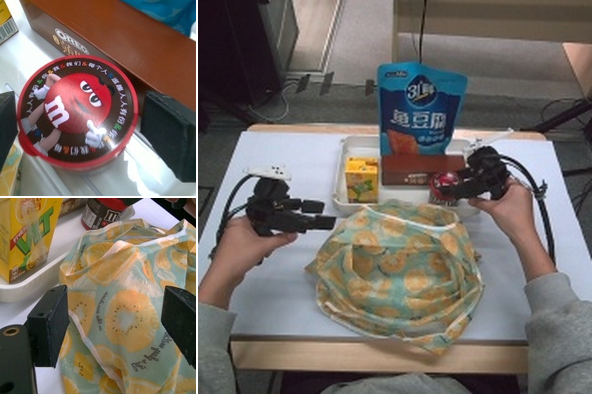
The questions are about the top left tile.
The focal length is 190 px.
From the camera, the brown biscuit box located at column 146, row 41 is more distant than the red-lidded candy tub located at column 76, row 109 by fifty-two millimetres.
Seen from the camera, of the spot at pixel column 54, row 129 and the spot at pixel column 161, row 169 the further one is the spot at pixel column 161, row 169.
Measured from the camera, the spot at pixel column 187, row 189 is one hundred forty-four millimetres away.
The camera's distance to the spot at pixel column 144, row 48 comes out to one hundred thirty-eight millimetres.
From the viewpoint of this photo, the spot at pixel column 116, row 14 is one hundred fifty-two millimetres away.
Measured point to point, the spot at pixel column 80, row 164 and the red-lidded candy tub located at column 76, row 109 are twenty-four millimetres apart.
